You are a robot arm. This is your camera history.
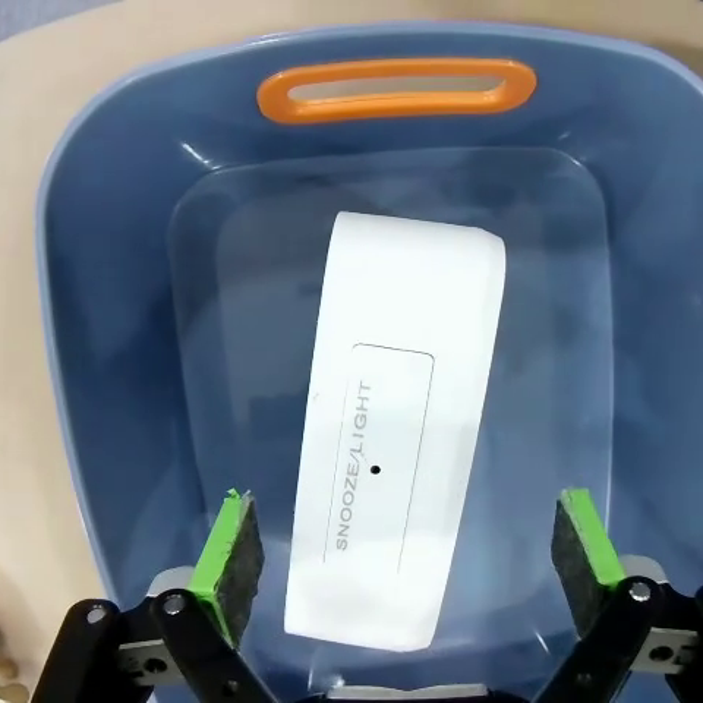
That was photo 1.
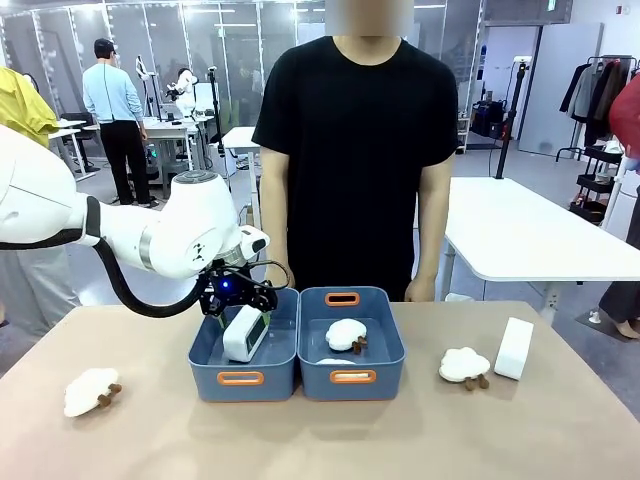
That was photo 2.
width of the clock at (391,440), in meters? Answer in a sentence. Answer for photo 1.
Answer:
From the image, the width of the clock at (391,440) is estimated at 0.047 m.
